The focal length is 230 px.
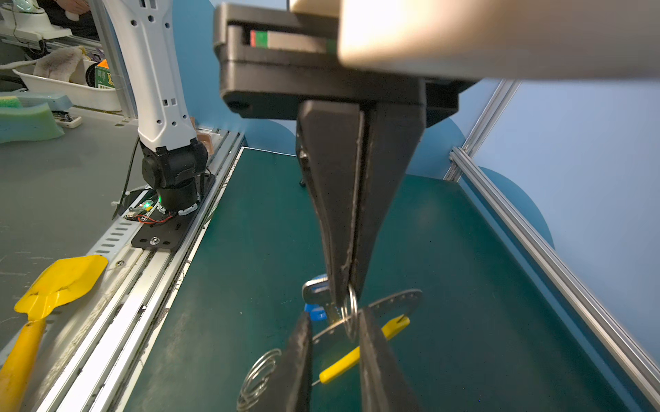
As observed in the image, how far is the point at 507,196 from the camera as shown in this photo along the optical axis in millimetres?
647

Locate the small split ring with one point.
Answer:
(351, 313)

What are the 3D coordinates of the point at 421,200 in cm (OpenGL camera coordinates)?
(27.0, -2.0, -68.8)

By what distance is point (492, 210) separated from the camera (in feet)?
2.15

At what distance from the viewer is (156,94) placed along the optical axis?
0.32 metres

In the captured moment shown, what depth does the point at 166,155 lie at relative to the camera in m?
0.37

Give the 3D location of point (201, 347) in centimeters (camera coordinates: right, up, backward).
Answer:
(-17.1, -19.2, -30.7)

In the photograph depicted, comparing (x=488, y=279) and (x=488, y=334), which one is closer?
(x=488, y=334)

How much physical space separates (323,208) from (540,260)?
0.62m

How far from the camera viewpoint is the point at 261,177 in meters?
0.60

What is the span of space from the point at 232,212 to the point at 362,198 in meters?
0.46

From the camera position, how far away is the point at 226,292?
0.37 m

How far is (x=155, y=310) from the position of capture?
332 mm

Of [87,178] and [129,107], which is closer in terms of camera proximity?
[87,178]

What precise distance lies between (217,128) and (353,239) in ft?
2.51

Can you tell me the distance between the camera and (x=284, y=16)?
71mm

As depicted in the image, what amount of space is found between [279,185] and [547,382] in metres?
0.61

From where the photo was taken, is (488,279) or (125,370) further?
(488,279)
